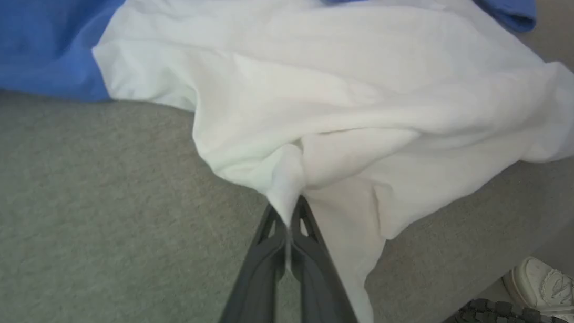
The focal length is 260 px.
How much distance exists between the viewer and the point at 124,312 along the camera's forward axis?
5.35 inches

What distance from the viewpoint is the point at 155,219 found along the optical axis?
15.0 cm

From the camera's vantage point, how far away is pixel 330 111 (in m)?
0.160

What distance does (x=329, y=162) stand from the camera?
142 mm

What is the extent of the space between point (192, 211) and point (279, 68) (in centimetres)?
11.0

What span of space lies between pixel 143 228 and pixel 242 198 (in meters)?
0.057

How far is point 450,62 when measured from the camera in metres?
0.213

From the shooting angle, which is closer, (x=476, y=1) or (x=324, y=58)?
(x=324, y=58)

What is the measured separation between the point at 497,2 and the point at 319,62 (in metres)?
0.212

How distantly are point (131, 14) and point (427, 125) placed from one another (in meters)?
0.217

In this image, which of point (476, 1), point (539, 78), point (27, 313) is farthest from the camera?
point (476, 1)

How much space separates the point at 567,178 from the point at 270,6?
293mm

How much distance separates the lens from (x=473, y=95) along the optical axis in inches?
6.02

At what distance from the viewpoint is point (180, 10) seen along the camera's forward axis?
0.198 meters

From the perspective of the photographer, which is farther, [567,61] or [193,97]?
[567,61]

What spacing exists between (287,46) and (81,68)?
5.44 inches

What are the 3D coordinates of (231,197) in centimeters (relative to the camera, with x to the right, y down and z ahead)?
(-3.4, 2.2, 16.1)

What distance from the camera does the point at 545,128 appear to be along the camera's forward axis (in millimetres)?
179

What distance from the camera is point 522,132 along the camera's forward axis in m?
0.178

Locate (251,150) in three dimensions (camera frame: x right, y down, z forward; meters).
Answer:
(-0.020, -0.006, 0.147)

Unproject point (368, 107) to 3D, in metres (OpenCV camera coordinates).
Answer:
(0.050, -0.033, 0.158)

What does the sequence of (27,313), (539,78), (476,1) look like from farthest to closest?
(476,1), (539,78), (27,313)

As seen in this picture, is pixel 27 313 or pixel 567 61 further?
pixel 567 61
